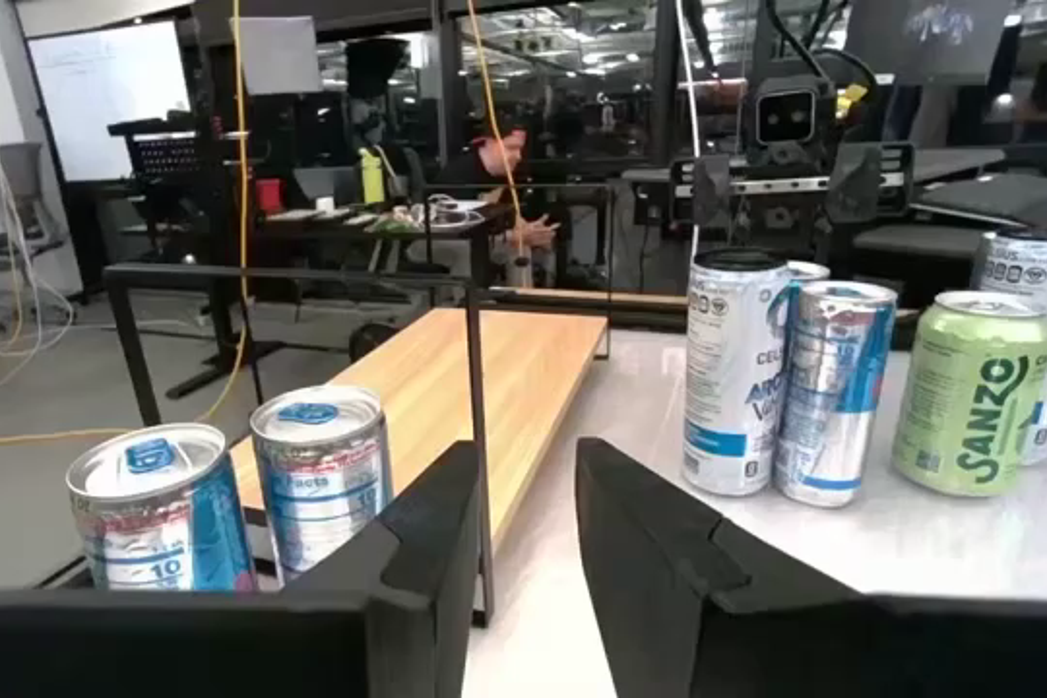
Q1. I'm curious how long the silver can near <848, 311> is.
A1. About 141 millimetres.

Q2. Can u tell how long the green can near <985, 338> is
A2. About 129 millimetres.

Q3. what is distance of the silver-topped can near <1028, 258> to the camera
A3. About 392 millimetres.

